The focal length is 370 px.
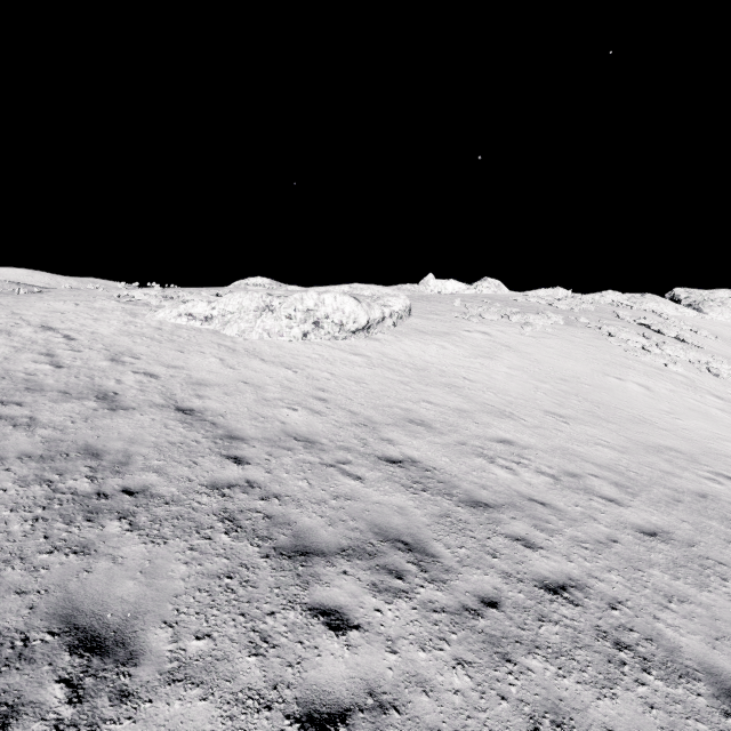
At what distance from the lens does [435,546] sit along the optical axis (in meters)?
6.12

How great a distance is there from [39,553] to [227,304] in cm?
1615

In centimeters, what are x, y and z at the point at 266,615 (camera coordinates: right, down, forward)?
(-115, 290, 425)

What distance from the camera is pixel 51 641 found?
11.6ft

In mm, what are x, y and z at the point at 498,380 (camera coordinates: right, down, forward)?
(6348, 736, 17438)

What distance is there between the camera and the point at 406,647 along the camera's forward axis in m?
4.21

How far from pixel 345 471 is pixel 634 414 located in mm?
14761

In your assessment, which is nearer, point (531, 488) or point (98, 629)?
point (98, 629)

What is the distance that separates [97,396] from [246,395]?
12.7 ft

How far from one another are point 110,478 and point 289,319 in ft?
43.3

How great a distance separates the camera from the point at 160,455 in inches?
289

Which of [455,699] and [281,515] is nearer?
[455,699]

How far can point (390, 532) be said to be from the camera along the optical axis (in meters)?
6.26

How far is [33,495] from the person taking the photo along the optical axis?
5547 millimetres

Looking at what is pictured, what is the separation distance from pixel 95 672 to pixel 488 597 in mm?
4655

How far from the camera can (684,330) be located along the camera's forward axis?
36688 millimetres

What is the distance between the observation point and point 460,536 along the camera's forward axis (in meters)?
6.55

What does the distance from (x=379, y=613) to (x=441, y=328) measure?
21.0 metres

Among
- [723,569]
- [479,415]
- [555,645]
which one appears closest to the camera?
[555,645]

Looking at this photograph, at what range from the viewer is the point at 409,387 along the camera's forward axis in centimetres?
1505

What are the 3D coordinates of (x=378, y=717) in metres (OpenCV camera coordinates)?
(0.12, 3.33, 3.45)

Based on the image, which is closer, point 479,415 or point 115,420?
point 115,420

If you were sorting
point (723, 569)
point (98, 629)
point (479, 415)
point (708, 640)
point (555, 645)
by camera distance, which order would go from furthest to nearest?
point (479, 415) > point (723, 569) > point (708, 640) > point (555, 645) > point (98, 629)
